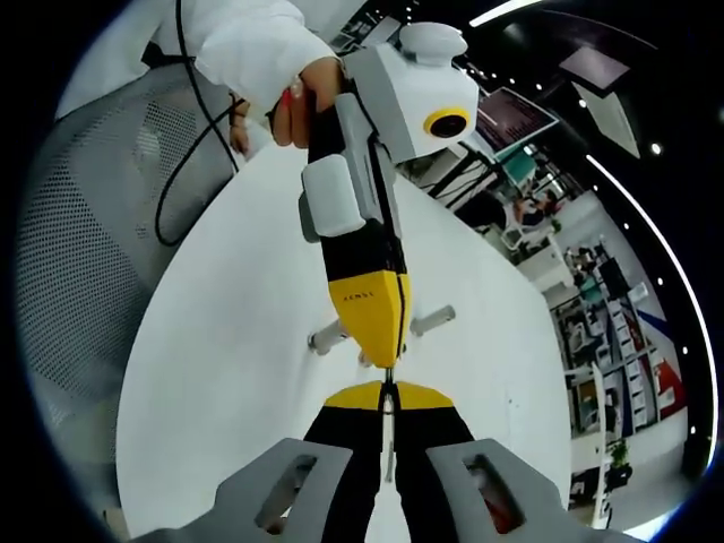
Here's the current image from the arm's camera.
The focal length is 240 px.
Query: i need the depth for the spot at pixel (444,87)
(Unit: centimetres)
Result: 8.9cm
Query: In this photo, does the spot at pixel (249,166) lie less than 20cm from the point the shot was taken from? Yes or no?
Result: no
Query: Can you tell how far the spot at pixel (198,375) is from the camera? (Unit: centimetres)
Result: 15.1cm
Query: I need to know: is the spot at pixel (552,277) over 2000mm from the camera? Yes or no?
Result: yes
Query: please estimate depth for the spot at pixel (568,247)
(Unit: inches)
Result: 168.1in
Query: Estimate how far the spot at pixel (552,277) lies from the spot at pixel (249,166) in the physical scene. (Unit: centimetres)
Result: 392.9cm
